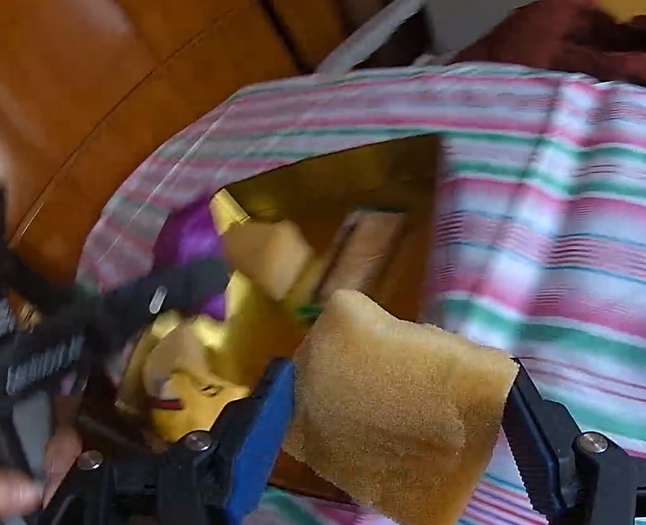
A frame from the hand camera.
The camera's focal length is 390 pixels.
- Give the depth of the surface at (x=371, y=220) relative to the camera. [centimetres] Just the number.
= 32.4
- Does the surface at (x=143, y=72) or the surface at (x=556, y=398) sit farther from the camera?
= surface at (x=143, y=72)
- Which one's further back, the surface at (x=495, y=232) or the surface at (x=251, y=264)?
= surface at (x=251, y=264)
- Measure how much further back the surface at (x=328, y=12) is relative to the surface at (x=164, y=107). [centimetres] Just the number.
= 29.3
